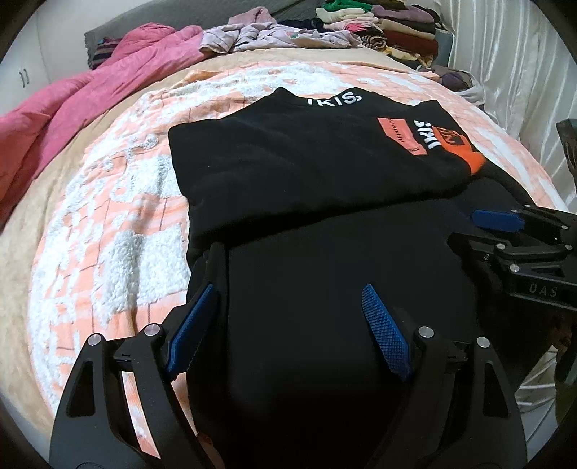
**How far away from the viewer does pixel x=199, y=373 sit, in millimetres?**
90 millimeters or so.

**How far is pixel x=155, y=349 from pixel x=443, y=242, in millimetres?**
Close to 191 millimeters.

**Estimate the extra distance from the camera to pixel x=339, y=270 compared with pixel x=391, y=318. Answer in millimetres.**
It's 50 millimeters deeper.

**Would you say pixel x=180, y=73 is behind pixel x=443, y=242, depth-wise, from the camera's view? True or false?**
true

**Camera distance of pixel x=155, y=349, in millimetres?**
It's about 60 millimeters away.

**How far is pixel x=268, y=259 from where the picture was taken, in millimetres?**
136 millimeters from the camera.

**Please compute the straight-line distance between pixel x=199, y=373 and pixel x=391, y=318. Answer in millimetres.**
Looks like 97 millimeters.

